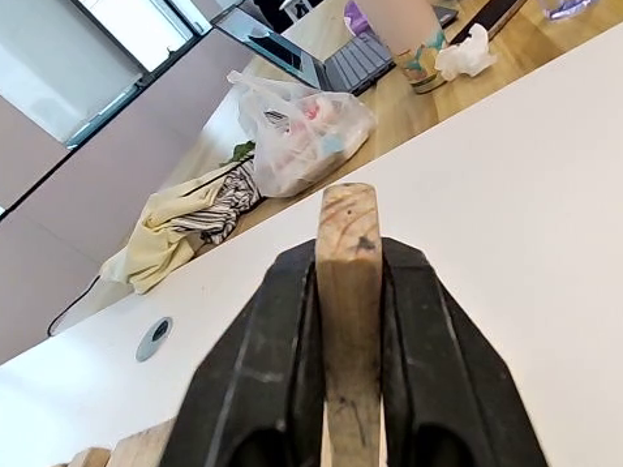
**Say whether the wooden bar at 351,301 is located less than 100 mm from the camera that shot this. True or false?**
true

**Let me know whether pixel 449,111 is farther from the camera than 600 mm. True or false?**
false

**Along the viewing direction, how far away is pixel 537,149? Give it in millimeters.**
Its depth is about 280 mm.

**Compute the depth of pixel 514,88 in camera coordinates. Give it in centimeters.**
Looks like 34.9 cm.

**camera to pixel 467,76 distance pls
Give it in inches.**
Looks like 18.0 in.

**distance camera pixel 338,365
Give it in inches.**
3.3 in or so.

